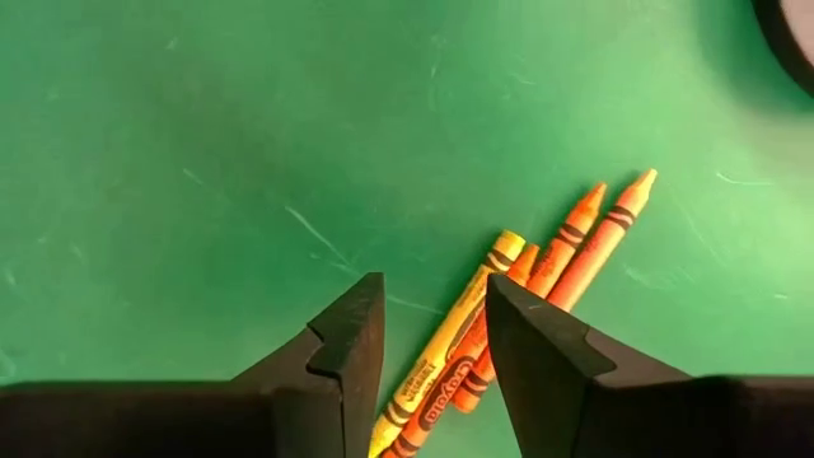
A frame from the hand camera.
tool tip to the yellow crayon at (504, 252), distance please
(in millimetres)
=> 41 millimeters
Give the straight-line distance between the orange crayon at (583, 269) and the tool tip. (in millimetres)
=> 64 millimeters
